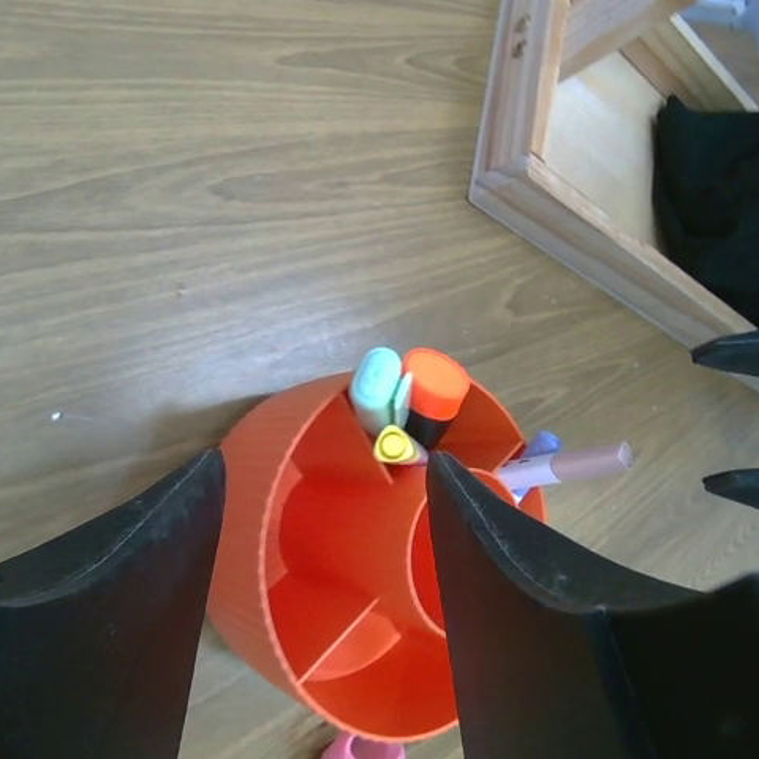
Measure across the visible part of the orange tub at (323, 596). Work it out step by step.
Actual size ≈ 12.8 cm
Edge pixels: (296, 388), (341, 727)
Size in pixels = sqrt((341 - 296)^2 + (727 - 388)^2) = 342 px
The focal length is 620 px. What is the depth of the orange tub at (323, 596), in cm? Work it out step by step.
Depth = focal length * actual size / size in pixels = 620 * 12.8 / 342 = 23.2 cm
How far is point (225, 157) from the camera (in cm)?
31.9
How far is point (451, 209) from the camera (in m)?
0.409
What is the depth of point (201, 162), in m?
0.311
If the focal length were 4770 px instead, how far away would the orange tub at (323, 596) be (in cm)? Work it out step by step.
Depth = focal length * actual size / size in pixels = 4770 * 12.8 / 342 = 178.5 cm
